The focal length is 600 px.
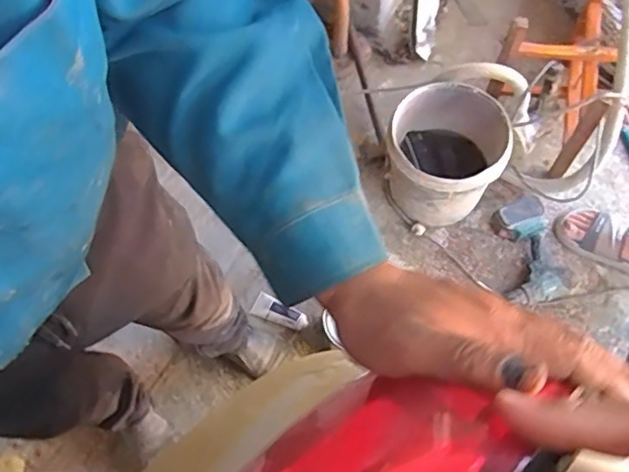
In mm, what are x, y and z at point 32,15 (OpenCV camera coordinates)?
(-110, -86, 234)

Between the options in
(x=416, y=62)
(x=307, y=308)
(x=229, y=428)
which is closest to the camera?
(x=229, y=428)

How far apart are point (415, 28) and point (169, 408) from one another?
3.819 ft

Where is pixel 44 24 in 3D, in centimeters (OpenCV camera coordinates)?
(-10.6, -8.3, 23.5)

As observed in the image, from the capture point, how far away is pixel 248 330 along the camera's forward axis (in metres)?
1.324

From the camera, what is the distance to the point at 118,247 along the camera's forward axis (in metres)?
0.653

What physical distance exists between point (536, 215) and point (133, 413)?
39.57 inches

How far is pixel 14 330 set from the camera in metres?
0.362

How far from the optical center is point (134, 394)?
3.940ft

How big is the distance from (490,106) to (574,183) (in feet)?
0.963

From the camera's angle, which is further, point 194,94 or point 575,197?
point 575,197

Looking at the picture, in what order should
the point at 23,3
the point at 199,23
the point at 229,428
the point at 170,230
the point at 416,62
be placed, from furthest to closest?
the point at 416,62 > the point at 170,230 > the point at 229,428 > the point at 199,23 > the point at 23,3

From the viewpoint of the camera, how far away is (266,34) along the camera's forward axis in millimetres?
364

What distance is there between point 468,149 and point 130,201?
1.003 m

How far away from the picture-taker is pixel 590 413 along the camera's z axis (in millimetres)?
252

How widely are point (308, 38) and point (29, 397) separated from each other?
514 mm

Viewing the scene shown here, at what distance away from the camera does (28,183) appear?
0.277 meters

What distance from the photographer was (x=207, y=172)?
1.244 feet

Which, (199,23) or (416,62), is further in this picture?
(416,62)

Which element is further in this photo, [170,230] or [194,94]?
[170,230]

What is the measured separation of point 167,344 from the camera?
1.415 meters

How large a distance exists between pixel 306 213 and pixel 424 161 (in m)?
1.087

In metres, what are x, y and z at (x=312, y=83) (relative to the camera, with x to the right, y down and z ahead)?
(-0.001, -0.099, 0.387)
